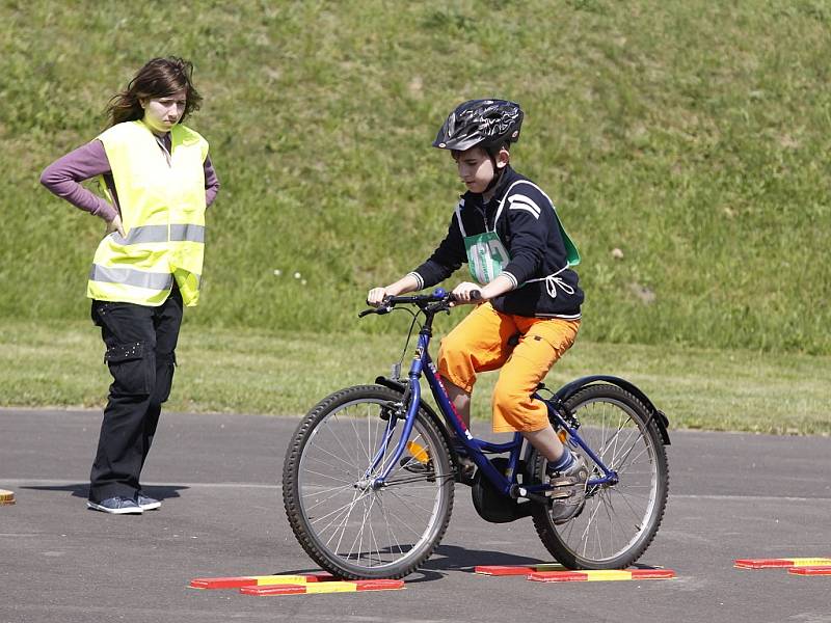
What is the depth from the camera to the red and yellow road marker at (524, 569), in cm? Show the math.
Edge pixels: (474, 571), (564, 569)
Real size across the view: about 39.1 cm
Size in pixels = sqrt((564 - 474)^2 + (571 - 569)^2) = 90 px
Focal length: about 3360 px
Depth = focal length * real size / size in pixels = 3360 * 39.1 / 90 = 1459.7 cm
